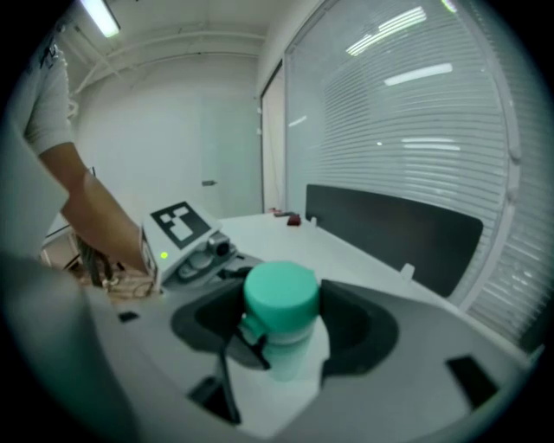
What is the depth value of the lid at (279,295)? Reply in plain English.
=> The depth of the lid at (279,295) is 7.7 centimetres.
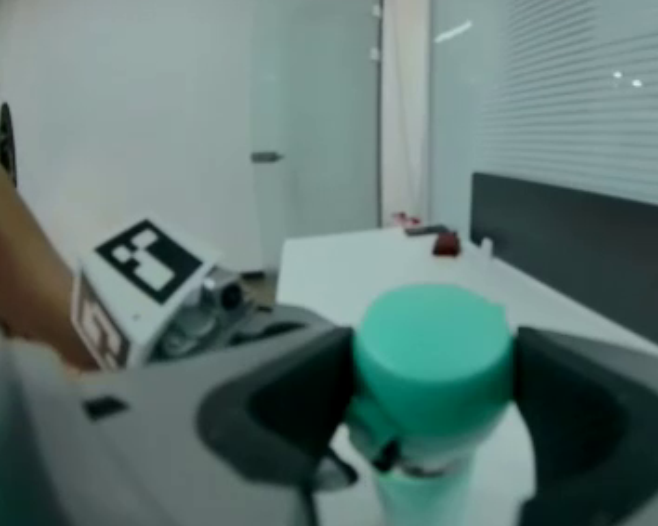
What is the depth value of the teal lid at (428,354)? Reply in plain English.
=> The depth of the teal lid at (428,354) is 8.3 centimetres.
